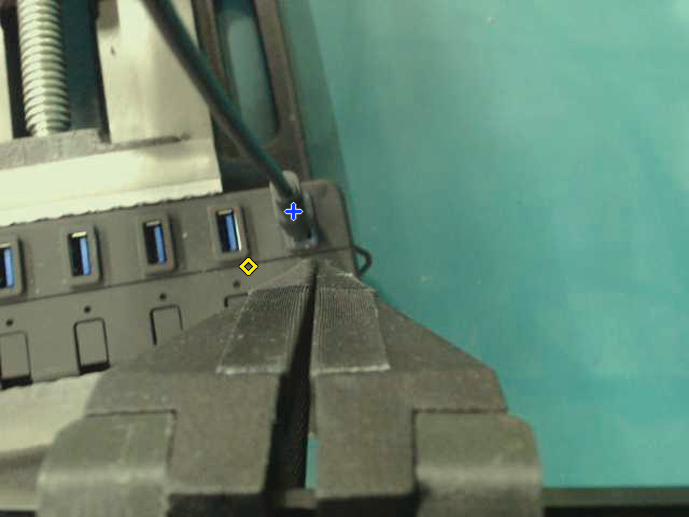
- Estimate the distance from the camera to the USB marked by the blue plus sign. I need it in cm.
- 17.4 centimeters
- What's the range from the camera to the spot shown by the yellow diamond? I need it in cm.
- 19.8 centimeters
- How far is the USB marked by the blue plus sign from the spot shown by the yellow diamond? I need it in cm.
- 3.1 centimeters
